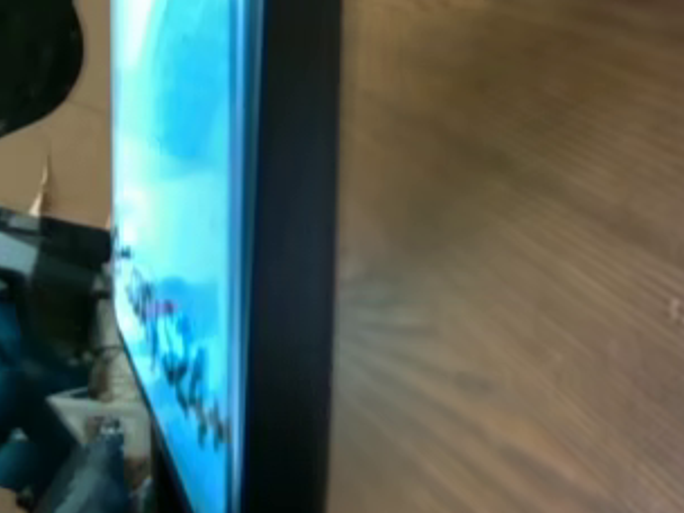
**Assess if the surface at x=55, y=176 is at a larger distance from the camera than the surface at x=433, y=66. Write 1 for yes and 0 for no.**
1

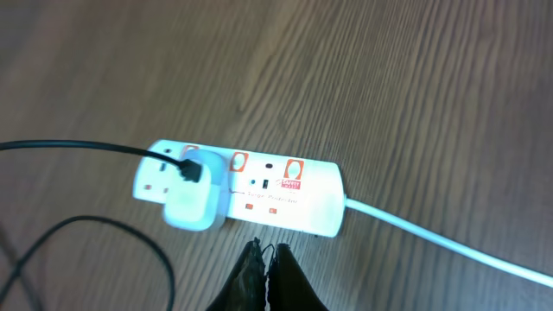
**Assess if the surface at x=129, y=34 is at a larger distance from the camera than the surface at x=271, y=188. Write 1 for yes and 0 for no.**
1

